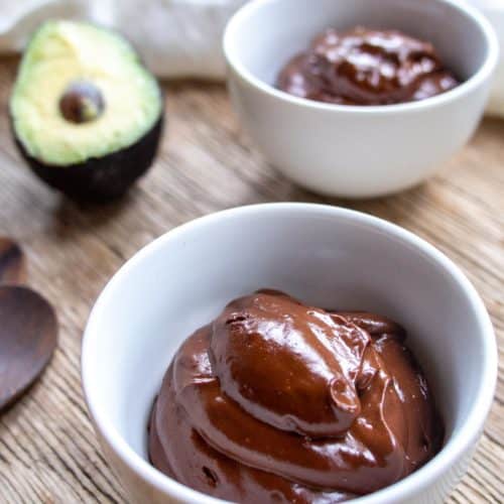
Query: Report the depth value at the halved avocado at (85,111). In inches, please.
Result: 21.4 in
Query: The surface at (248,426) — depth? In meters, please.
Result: 0.389 m
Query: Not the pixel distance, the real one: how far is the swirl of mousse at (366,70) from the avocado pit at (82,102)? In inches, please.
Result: 5.1 in
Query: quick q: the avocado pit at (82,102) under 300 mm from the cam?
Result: no
